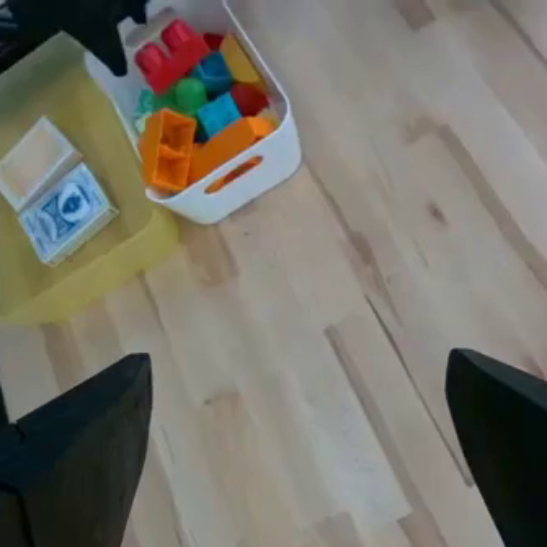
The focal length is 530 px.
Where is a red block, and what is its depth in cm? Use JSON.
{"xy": [162, 67], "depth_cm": 47.2}
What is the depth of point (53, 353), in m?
0.525
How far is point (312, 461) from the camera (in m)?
0.424
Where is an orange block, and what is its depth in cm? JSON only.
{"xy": [167, 141], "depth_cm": 46.2}
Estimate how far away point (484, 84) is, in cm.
45.3
